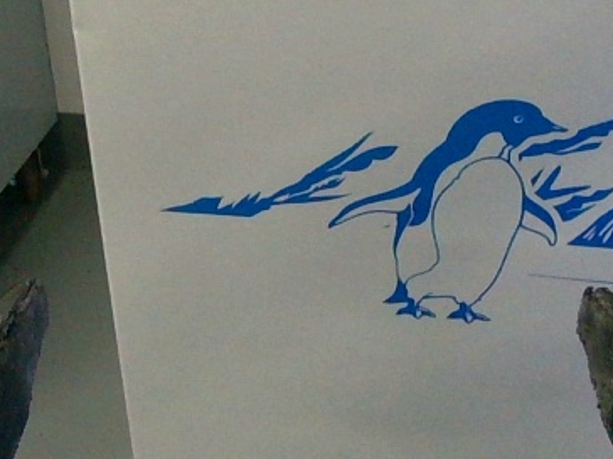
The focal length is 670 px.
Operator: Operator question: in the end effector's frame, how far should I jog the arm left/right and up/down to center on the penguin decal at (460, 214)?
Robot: Right 93 mm, down 115 mm.
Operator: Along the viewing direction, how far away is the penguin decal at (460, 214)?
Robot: Roughly 328 mm.
